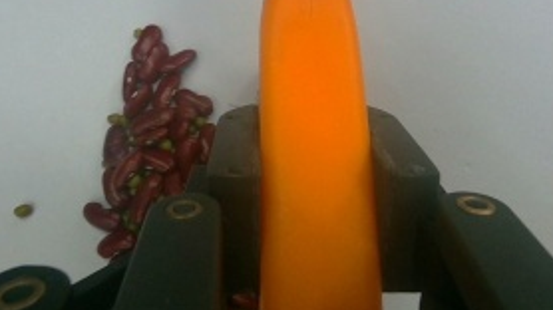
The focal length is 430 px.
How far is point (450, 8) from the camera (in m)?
0.18
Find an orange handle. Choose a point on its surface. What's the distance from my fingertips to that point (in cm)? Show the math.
Where the fingertips would meet: at (306, 172), depth: about 11.2 cm
Orange handle: at (321, 261), depth: about 7.6 cm
Ahead = object depth - fingertip depth = 7.6 - 11.2 = -3.6 cm
Right of the fingertips: about 0.0 cm
Down from the fingertips: about 1.4 cm
Distance = sqrt(ahead^2 + right^2 + down^2) = sqrt((-3.6)^2 + 0.0^2 + 1.4^2) = 3.9 cm
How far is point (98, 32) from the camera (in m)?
0.17
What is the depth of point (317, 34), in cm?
8.0
